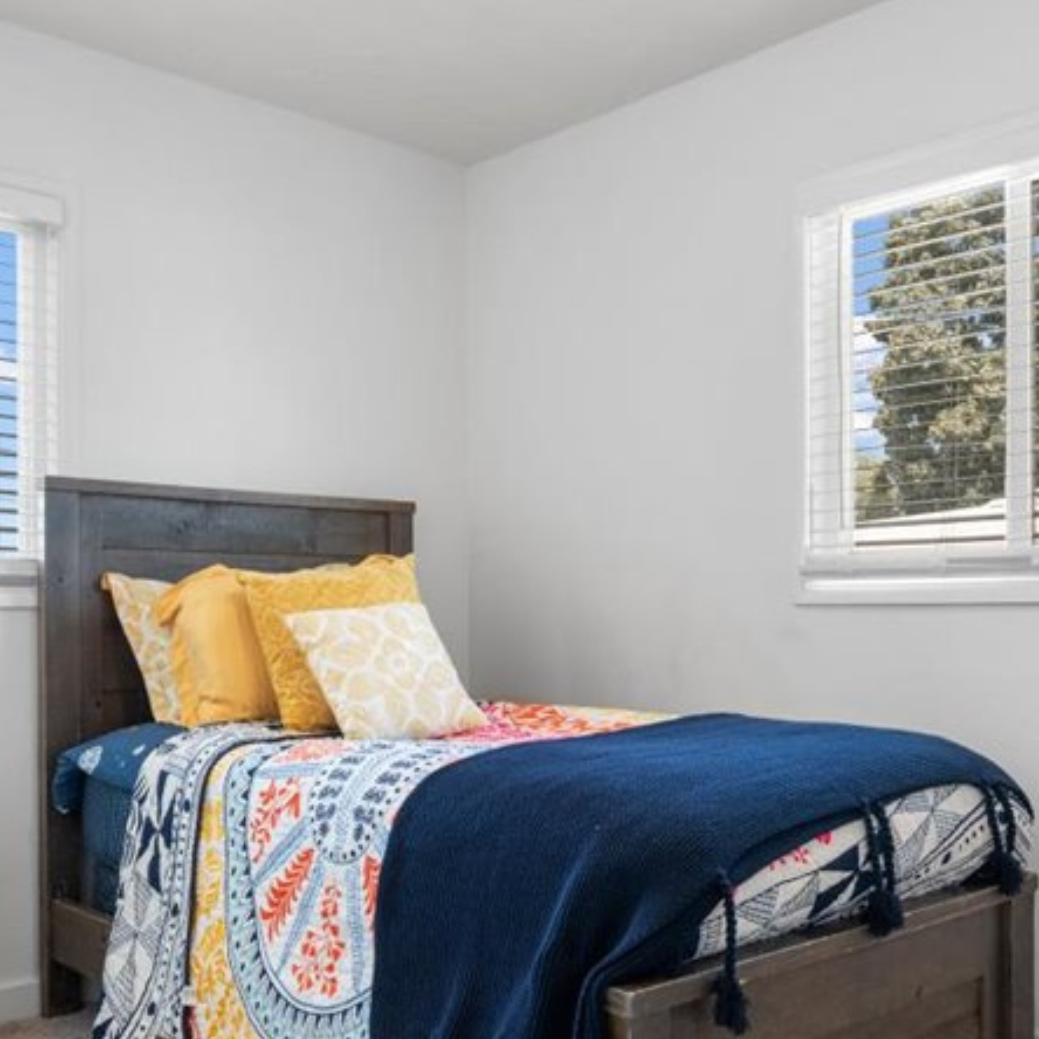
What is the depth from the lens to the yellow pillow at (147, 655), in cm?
348.6
